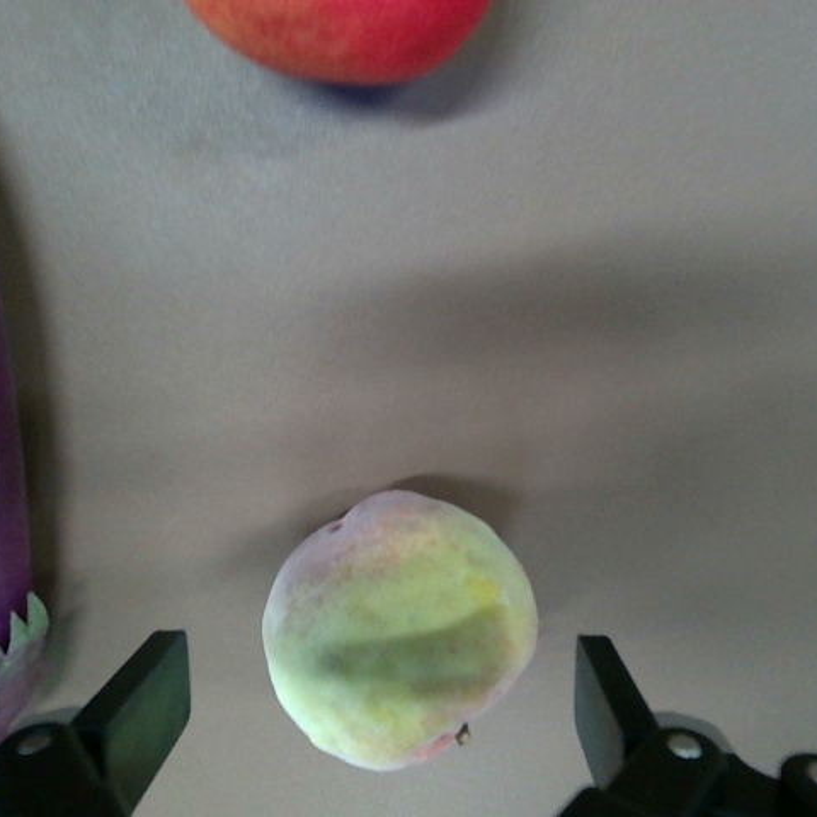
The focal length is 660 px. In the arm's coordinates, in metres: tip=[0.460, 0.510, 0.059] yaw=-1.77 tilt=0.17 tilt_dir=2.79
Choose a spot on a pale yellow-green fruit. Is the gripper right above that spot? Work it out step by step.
Pale yellow-green fruit: at (399, 628)
Where the gripper would land: (388, 650)
Error right in the picture ≈ 0.003 m
Error up in the picture ≈ 0.005 m
Picture right, in the arm's axes = (cos(yaw), sin(yaw)) = (cos(-1.77), sin(-1.77)) = (-0.198, -0.980)
Picture up, in the arm's axes = (-sin(yaw), cos(yaw)) = (0.980, -0.198)
Move = error right × picture right + error up × picture up = 0.003 × (-0.198, -0.980) + 0.005 × (0.980, -0.198) = (0.004, -0.004) m
Goal = tip + move = (0.460, 0.510) + (0.004, -0.004) = (0.464, 0.506) m
Distance to move = √(0.004² + (-0.004)²) = 0.006 m
Lined up (within 0.02 m)? 0.006 < 0.02, so yes
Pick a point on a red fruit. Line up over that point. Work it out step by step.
Red fruit: at (331, 41)
Where the gripper would land: (388, 650)
Error right in the picture ≈ -0.009 m
Error up in the picture ≈ 0.139 m
Picture right, in the arm's axes = (cos(yaw), sin(yaw)) = (cos(-1.77), sin(-1.77)) = (-0.198, -0.980)
Picture up, in the arm's axes = (-sin(yaw), cos(yaw)) = (0.980, -0.198)
Move = error right × picture right + error up × picture up = -0.009 × (-0.198, -0.980) + 0.139 × (0.980, -0.198) = (0.138, -0.019) m
Goal = tip + move = (0.460, 0.510) + (0.138, -0.019) = (0.598, 0.491) m
Distance to move = √(0.138² + (-0.019)²) = 0.139 m
Lined up already (within 0.02 m)? 0.139 ≥ 0.02, so no
